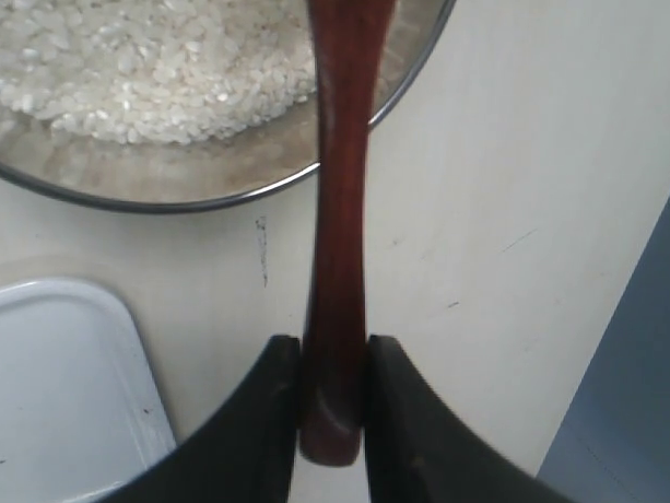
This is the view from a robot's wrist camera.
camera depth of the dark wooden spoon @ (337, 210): 9.3cm
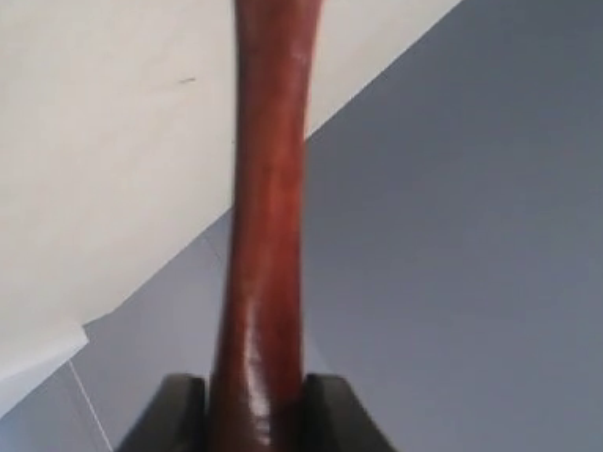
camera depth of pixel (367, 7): 34.4cm
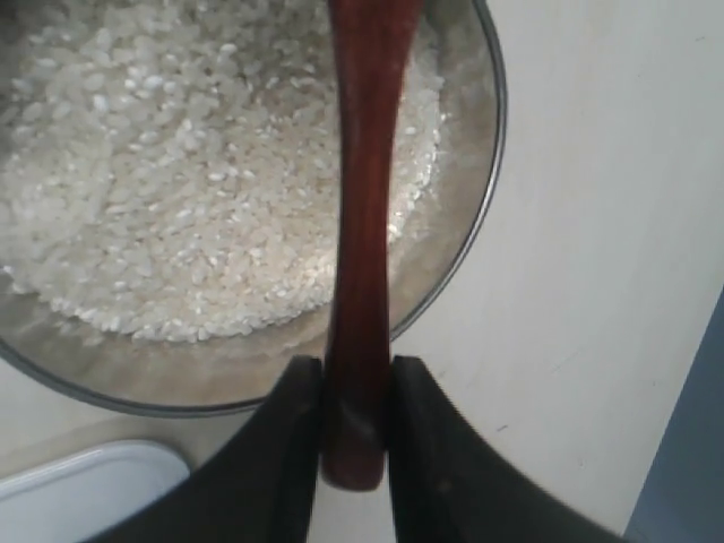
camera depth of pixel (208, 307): 17.3cm
